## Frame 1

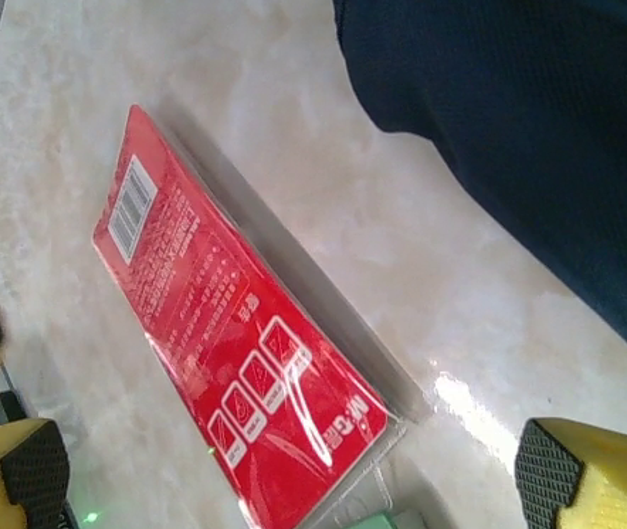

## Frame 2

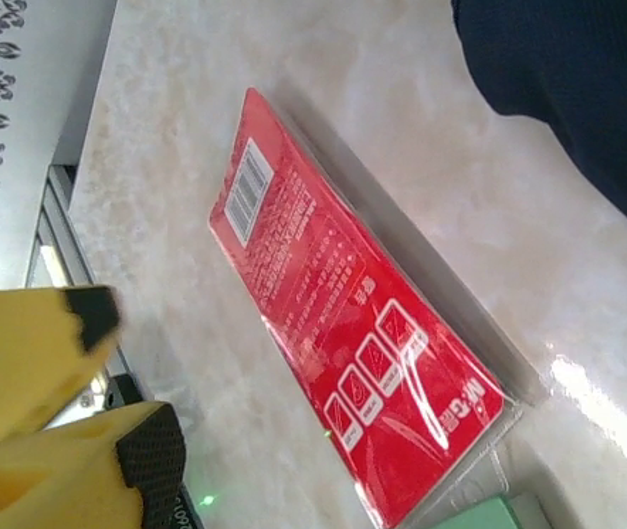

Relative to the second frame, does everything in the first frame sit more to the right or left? Left
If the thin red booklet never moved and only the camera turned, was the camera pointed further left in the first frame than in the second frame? No
